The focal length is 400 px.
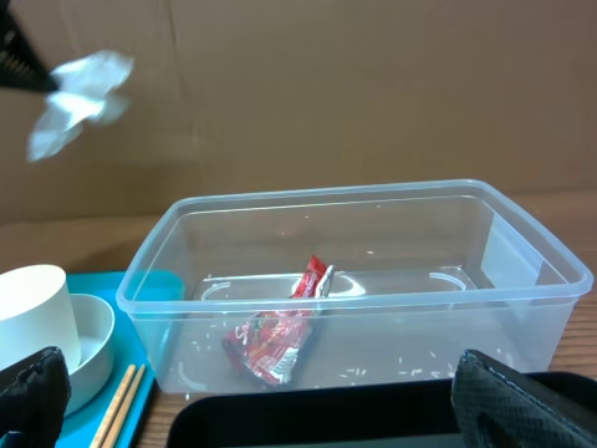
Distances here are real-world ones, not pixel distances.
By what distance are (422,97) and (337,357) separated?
1.313ft

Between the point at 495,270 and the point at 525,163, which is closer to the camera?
the point at 495,270

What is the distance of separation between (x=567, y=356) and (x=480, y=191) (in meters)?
0.156

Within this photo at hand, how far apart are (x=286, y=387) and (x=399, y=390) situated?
3.62 inches

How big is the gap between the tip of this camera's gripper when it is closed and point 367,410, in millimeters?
195

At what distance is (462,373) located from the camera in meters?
0.095

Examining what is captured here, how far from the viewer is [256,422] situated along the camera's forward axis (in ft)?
0.865

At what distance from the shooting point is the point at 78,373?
283mm

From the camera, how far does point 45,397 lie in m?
0.080

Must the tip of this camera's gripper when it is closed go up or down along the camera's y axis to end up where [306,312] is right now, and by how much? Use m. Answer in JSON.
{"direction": "down", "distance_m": 0.024}

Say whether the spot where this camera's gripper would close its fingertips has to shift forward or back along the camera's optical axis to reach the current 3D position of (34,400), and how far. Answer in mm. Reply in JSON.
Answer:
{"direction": "back", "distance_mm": 18}

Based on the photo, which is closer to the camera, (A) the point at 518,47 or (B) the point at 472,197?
(B) the point at 472,197

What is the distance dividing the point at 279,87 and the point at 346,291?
0.973 feet

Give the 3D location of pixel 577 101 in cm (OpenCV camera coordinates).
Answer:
(36.6, -16.2, 56.6)

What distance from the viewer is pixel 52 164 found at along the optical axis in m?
0.605

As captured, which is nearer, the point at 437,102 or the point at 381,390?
the point at 381,390

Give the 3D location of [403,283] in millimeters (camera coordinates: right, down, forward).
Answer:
(109, 62, 437)

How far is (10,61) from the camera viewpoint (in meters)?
0.320

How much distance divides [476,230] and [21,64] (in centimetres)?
45.4

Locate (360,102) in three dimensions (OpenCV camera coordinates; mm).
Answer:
(83, -167, 563)

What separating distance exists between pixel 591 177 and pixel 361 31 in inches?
15.50

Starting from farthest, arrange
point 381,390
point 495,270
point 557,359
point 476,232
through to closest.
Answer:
point 476,232
point 495,270
point 557,359
point 381,390

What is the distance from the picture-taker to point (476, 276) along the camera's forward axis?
0.423 metres

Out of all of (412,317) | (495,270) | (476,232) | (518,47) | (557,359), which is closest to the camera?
(412,317)

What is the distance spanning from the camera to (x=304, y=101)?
0.563 metres

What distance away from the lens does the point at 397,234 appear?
43.6 centimetres

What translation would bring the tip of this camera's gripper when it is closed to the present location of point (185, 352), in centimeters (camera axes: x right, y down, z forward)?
(-7.4, 6.1, 20.0)
